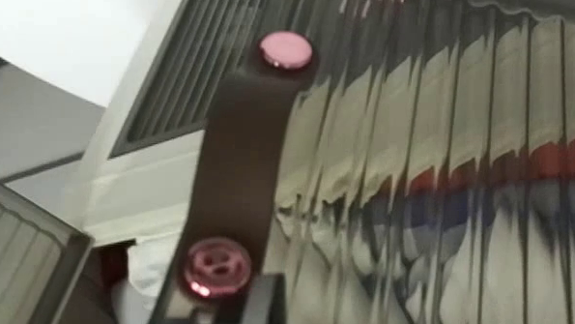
Next: the point at column 175, row 104 or the point at column 4, row 277, which is closer to the camera?
The point at column 4, row 277
Determine whether the point at column 119, row 251 is positioned farther from the camera than the point at column 113, row 105.
Nope
please estimate depth for the point at column 53, row 172
Roughly is fine.
130 cm
Which lies at the greater depth: the point at column 30, row 286 or the point at column 45, row 12?
The point at column 45, row 12
Measure the point at column 45, row 12 to the point at column 30, row 286, straight line. Roughly is fine.
42 cm
